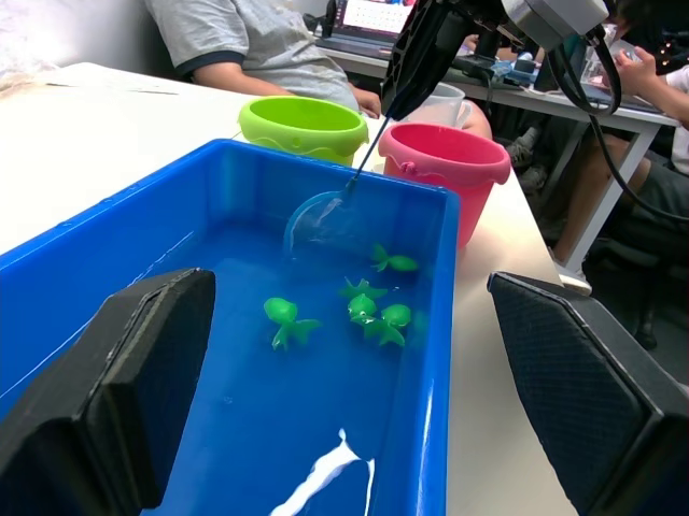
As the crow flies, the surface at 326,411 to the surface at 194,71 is 0.879 m.
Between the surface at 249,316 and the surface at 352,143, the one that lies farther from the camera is the surface at 352,143.
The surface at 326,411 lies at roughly 0.217 m from the camera.
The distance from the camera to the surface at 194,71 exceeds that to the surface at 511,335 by 0.801 m.
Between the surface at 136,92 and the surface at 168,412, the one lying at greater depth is the surface at 136,92.
